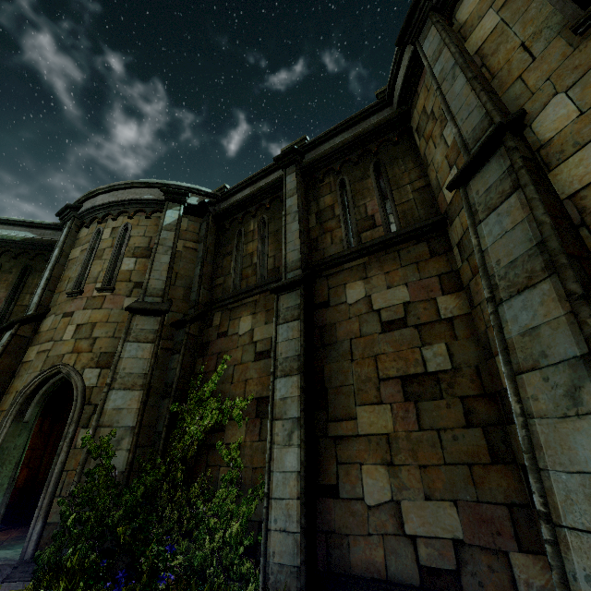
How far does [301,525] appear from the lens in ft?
13.9

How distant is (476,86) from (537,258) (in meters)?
3.25

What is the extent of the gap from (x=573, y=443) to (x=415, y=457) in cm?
236

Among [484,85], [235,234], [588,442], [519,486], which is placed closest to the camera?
[588,442]

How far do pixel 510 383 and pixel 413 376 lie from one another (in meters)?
1.98

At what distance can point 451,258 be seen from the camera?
5.52 meters

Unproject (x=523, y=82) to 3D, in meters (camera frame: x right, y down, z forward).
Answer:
(3.22, -3.01, 4.18)

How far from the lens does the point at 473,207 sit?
405 centimetres

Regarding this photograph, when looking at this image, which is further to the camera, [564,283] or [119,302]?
[119,302]

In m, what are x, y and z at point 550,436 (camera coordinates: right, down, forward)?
(2.19, 1.21, 2.53)

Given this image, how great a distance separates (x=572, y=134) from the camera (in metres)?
3.44

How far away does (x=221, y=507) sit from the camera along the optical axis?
17.5 feet

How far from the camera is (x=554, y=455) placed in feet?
8.12

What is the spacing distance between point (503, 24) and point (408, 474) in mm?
7018

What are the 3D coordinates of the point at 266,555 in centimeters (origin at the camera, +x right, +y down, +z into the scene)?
(-43, 383, 435)

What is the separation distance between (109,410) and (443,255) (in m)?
7.59

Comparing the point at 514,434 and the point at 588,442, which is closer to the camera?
the point at 588,442

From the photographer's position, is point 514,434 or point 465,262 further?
point 465,262

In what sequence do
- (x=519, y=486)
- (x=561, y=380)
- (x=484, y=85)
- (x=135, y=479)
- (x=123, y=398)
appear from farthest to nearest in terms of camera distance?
(x=123, y=398) > (x=135, y=479) > (x=484, y=85) > (x=519, y=486) > (x=561, y=380)

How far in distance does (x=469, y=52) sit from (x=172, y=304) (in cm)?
879

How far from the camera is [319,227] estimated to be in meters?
7.84

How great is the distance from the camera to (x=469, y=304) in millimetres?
4938

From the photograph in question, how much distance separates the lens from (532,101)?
13.2ft
